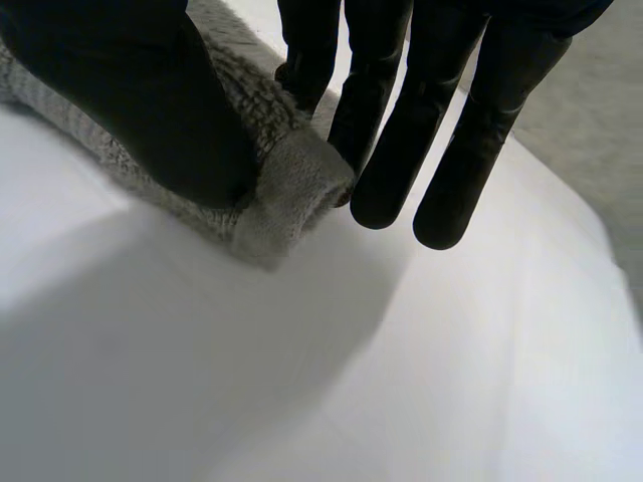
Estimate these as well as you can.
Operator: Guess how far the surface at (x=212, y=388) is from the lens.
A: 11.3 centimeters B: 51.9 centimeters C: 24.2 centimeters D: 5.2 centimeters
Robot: A
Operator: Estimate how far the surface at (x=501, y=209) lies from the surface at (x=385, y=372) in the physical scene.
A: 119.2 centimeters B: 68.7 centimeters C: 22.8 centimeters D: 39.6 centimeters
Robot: C
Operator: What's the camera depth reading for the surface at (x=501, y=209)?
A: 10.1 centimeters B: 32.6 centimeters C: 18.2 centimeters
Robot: B
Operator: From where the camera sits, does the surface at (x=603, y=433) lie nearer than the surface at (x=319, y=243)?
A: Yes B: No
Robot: B
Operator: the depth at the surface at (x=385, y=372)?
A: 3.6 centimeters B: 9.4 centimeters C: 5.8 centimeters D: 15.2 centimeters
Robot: D
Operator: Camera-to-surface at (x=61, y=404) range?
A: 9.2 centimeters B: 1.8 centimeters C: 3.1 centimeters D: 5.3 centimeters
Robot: A
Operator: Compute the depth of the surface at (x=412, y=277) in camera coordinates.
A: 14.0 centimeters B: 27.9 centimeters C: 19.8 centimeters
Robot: C
